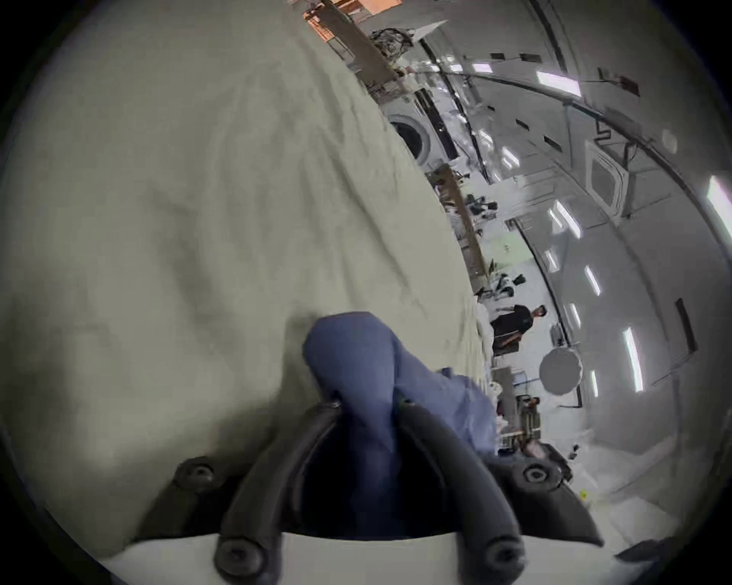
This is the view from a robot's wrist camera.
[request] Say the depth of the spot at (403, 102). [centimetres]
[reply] That's 100.2 centimetres.
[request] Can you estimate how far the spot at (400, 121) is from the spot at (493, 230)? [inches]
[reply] 257.5 inches
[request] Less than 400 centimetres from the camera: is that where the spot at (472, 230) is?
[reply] Yes
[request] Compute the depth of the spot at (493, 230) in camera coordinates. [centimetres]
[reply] Roughly 623.4 centimetres.
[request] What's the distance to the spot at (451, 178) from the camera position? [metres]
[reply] It's 1.464 metres away.
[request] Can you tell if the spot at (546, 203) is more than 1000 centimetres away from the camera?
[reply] No
